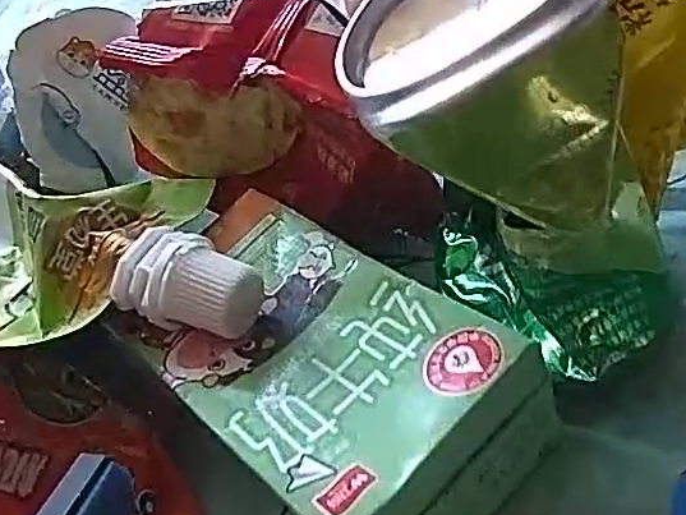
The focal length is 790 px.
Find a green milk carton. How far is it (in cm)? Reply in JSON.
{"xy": [391, 414], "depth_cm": 12.8}
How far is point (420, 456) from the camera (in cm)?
12.0
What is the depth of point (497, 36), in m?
0.11
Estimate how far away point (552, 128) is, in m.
0.11
